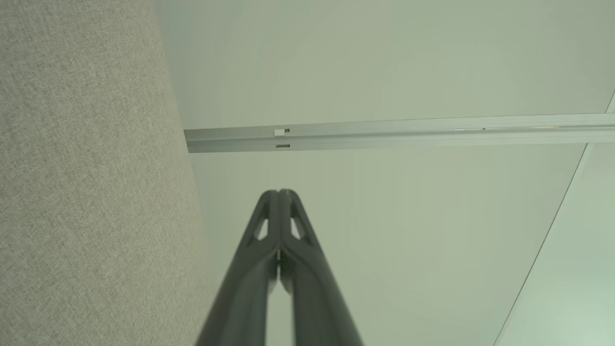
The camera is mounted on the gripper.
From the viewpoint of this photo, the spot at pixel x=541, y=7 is 637 mm away.
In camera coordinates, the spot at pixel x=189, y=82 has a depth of 664 mm.
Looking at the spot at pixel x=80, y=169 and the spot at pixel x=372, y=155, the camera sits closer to the spot at pixel x=80, y=169.
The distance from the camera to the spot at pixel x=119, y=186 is 232 mm.
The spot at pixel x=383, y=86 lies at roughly 698 mm from the camera.
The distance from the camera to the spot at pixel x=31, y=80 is 150 mm.
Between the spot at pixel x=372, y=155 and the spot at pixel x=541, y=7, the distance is 429 mm.
